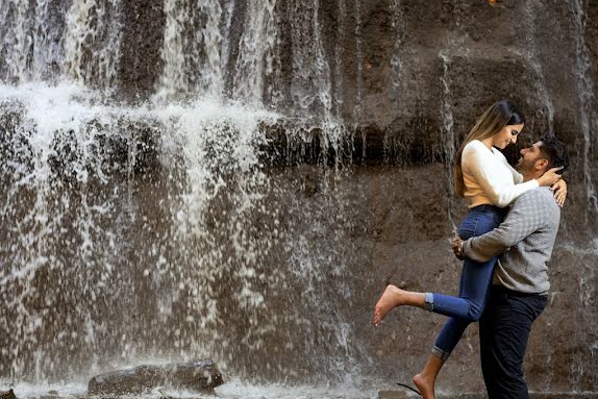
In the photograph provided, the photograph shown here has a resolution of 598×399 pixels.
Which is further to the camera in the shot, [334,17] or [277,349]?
[334,17]

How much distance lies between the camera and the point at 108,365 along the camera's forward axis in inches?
365

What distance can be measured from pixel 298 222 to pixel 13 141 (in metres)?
3.46

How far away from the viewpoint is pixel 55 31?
11.2 meters

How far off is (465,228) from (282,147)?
18.6 ft

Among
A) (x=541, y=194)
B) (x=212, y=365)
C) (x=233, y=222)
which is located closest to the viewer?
(x=541, y=194)

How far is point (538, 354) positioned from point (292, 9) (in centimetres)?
549

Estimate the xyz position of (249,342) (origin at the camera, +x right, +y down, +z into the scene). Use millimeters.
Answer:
(-555, 1604, 9590)

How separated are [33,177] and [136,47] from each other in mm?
2347

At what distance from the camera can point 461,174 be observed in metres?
5.16

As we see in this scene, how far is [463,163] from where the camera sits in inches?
200

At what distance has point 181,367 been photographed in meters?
8.41

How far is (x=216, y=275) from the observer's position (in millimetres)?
9860

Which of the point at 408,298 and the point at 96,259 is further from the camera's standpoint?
the point at 96,259

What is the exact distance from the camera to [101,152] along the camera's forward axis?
1011 centimetres

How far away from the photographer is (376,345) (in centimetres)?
973

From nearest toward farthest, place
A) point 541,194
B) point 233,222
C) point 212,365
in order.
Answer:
point 541,194 → point 212,365 → point 233,222

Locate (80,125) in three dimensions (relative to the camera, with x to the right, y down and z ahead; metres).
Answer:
(-2.57, -0.87, 10.11)

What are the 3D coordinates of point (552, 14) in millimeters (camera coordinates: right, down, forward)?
(3486, -2548, 11637)

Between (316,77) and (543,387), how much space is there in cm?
479

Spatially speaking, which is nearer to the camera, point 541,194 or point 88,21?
point 541,194

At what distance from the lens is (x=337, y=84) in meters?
11.1

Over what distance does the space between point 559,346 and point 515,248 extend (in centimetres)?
515
